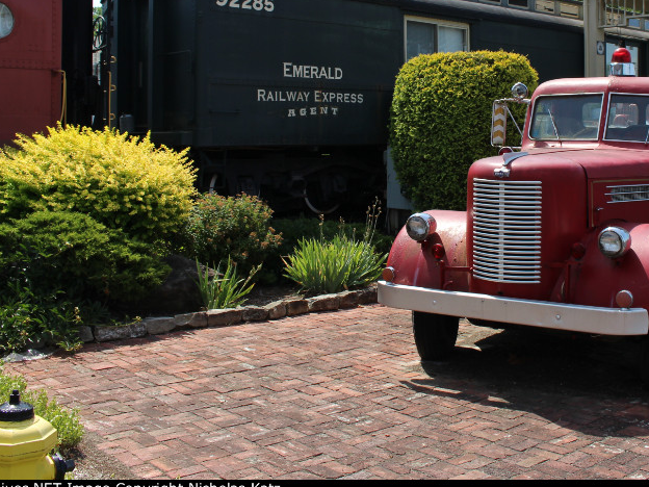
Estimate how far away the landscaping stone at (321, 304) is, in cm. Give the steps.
Endpoints: (307, 304), (340, 301)
Actual span: about 31.1 cm
Apparent span = sqrt((340 - 307)^2 + (304 - 301)^2) = 33 px
Focal length: about 790 px
Depth = focal length * actual span / apparent span = 790 * 31.1 / 33 = 744.5 cm
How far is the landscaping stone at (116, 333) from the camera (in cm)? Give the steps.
Endpoints: (93, 334), (146, 328)
Actual span: about 41.8 cm
Apparent span = sqrt((146 - 93)^2 + (334 - 328)^2) = 53 px
Depth = focal length * actual span / apparent span = 790 * 41.8 / 53 = 623.1 cm
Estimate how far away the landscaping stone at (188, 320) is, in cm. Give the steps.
Endpoints: (175, 323), (207, 318)
Actual span: about 27.3 cm
Apparent span = sqrt((207 - 175)^2 + (323 - 318)^2) = 32 px
Depth = focal length * actual span / apparent span = 790 * 27.3 / 32 = 674.0 cm
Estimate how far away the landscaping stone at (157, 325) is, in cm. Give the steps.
Endpoints: (145, 326), (175, 324)
Actual span: about 24.8 cm
Apparent span = sqrt((175 - 145)^2 + (326 - 324)^2) = 30 px
Depth = focal length * actual span / apparent span = 790 * 24.8 / 30 = 653.1 cm
